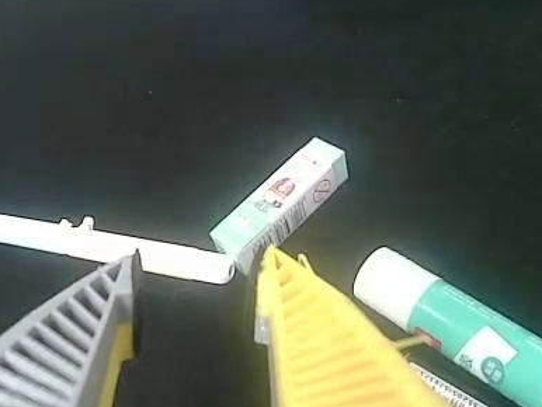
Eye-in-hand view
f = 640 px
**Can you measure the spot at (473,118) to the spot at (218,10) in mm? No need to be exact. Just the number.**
171

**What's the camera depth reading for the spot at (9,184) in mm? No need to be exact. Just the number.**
316

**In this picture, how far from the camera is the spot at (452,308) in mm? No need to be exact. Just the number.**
209

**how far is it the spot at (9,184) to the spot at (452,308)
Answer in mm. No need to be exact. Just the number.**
222

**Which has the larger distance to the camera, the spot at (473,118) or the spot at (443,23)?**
spot at (443,23)

